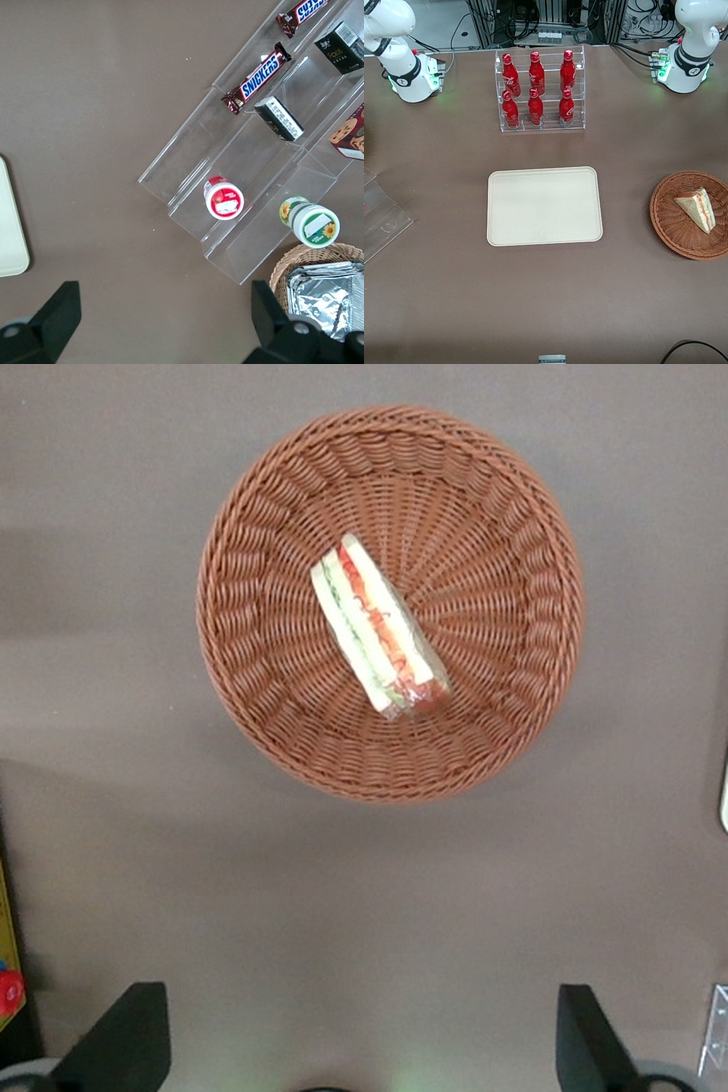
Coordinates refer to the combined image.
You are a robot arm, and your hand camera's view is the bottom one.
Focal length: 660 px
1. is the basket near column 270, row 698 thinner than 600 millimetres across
yes
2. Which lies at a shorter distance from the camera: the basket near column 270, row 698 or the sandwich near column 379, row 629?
sandwich
